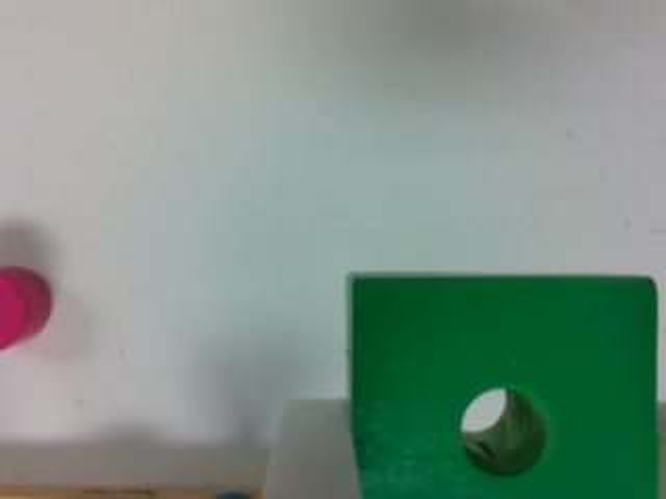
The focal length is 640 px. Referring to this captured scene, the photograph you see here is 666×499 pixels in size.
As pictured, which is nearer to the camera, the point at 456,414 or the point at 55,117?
the point at 456,414

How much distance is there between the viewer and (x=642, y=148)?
295 millimetres

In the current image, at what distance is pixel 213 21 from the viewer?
0.287 metres

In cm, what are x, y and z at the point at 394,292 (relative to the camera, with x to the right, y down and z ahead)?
(1.0, 0.7, 10.3)

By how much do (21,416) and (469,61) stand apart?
0.259 metres

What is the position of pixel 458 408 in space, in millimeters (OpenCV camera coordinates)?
(20, 26, 103)

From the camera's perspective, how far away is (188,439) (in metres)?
0.294

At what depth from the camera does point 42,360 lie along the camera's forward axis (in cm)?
29.0

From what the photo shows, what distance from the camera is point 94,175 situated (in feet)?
0.944

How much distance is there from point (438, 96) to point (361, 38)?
0.143ft

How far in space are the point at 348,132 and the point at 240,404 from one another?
0.441 feet

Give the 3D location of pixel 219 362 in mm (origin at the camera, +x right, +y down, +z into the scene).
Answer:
(-53, 53, 293)

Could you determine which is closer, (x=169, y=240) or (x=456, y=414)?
(x=456, y=414)

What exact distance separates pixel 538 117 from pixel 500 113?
0.056 feet

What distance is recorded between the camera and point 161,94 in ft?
0.942

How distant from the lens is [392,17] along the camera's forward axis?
0.948 ft

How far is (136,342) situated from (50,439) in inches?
2.31

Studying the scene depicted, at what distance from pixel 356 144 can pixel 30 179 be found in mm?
147

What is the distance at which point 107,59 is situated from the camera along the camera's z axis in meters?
0.286

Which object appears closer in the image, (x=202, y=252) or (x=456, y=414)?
(x=456, y=414)

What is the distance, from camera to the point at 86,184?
0.944ft
